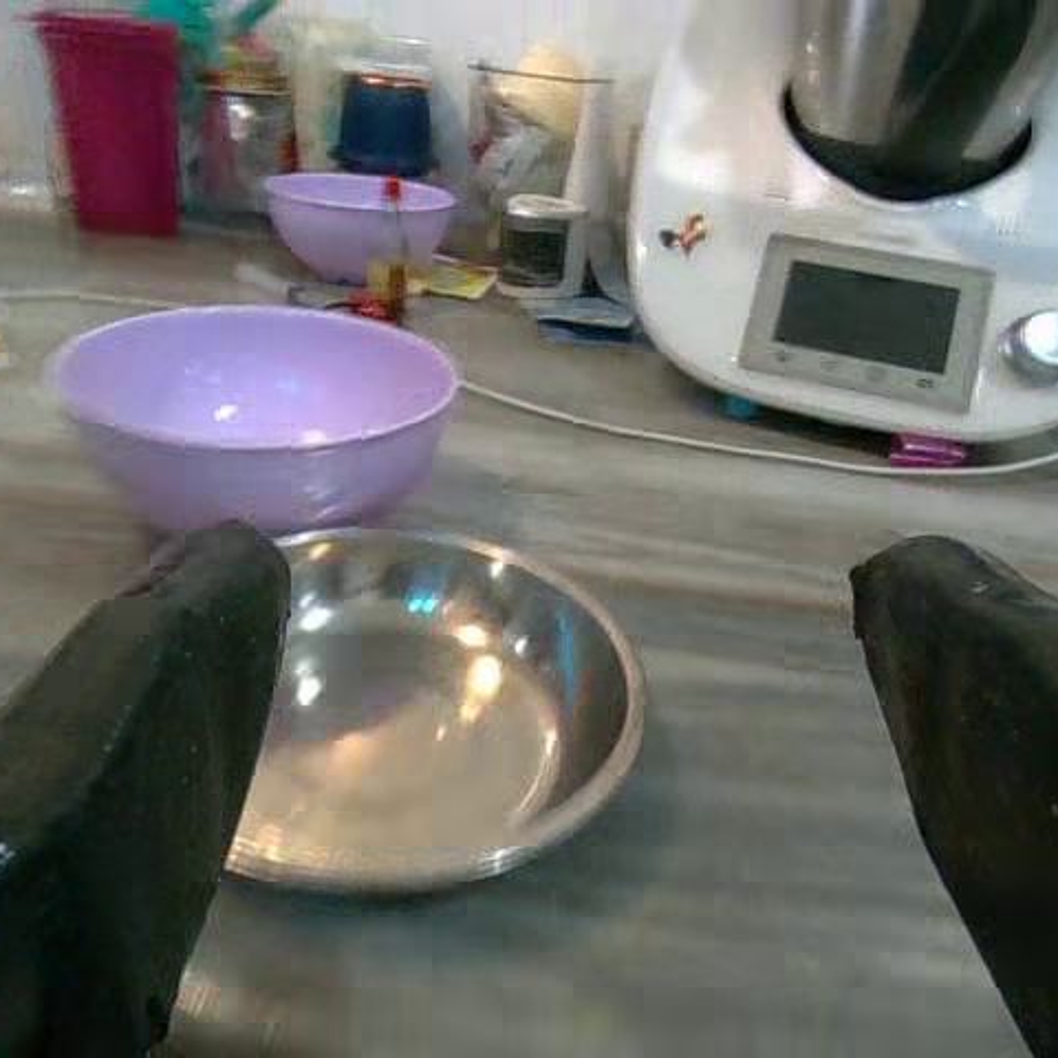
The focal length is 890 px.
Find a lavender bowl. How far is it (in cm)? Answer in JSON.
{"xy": [254, 406], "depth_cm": 36.0}
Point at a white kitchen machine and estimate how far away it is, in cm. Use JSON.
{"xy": [889, 210], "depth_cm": 48.6}
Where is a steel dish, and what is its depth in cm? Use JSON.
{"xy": [426, 706], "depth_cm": 24.9}
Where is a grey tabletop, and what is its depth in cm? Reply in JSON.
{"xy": [768, 884], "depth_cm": 21.3}
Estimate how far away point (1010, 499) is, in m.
0.44
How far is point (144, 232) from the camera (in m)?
0.73
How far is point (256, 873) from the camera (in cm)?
17.7
